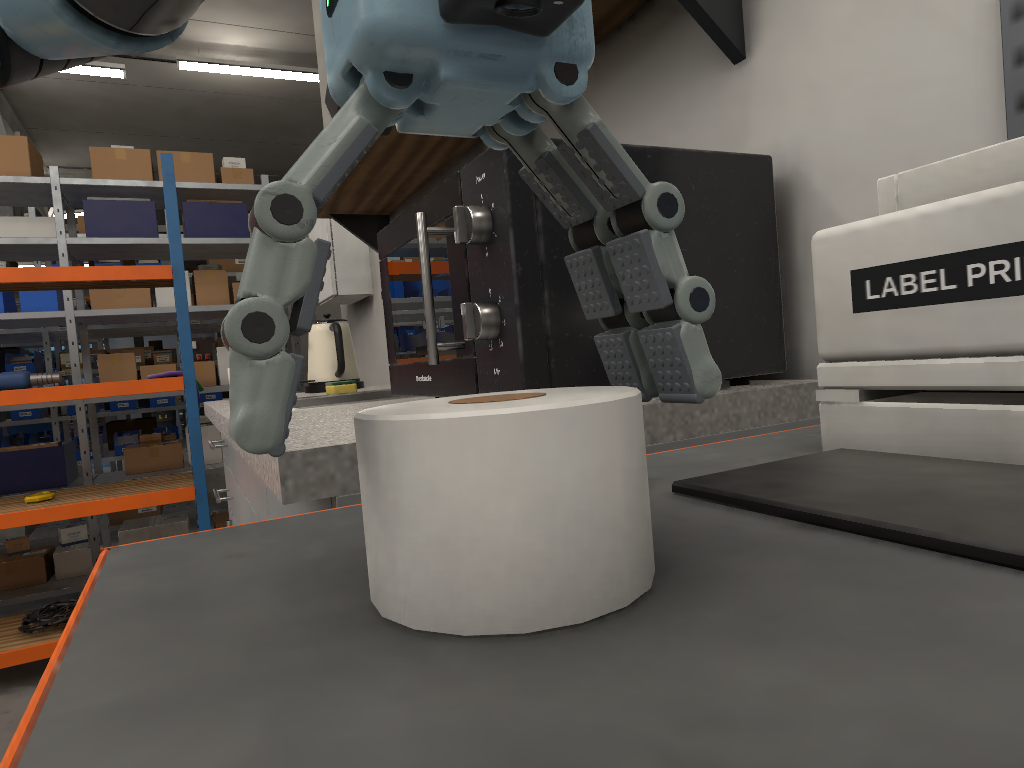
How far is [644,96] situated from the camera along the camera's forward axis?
104.3cm

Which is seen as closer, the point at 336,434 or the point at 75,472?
the point at 336,434

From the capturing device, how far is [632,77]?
3.492 ft

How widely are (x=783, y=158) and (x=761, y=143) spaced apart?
0.141ft

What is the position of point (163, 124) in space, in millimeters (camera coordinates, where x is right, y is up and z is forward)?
(-3241, 2413, 6272)

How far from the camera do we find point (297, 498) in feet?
1.696

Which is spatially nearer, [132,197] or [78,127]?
[132,197]

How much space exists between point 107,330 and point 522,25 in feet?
16.517

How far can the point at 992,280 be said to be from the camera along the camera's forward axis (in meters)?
0.277

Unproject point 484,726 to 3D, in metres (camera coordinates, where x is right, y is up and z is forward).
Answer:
(-0.005, -0.063, 0.123)

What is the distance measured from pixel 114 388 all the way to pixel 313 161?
8.322 ft

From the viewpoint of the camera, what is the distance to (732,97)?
88.5 cm

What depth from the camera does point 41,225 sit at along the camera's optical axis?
3156 millimetres

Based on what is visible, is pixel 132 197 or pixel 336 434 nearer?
pixel 336 434

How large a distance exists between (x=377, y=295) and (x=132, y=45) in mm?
2186

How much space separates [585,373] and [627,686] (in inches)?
21.75

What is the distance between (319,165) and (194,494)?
8.422 ft

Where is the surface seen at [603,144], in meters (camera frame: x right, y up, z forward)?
(0.026, 0.068, 0.192)

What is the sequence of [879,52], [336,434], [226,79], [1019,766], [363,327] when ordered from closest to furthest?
[1019,766] < [336,434] < [879,52] < [363,327] < [226,79]

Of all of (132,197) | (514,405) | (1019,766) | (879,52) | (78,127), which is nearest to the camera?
(1019,766)

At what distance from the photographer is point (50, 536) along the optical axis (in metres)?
4.206

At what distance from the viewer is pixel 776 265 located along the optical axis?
79.7 cm

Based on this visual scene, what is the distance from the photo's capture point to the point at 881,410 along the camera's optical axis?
0.327 m
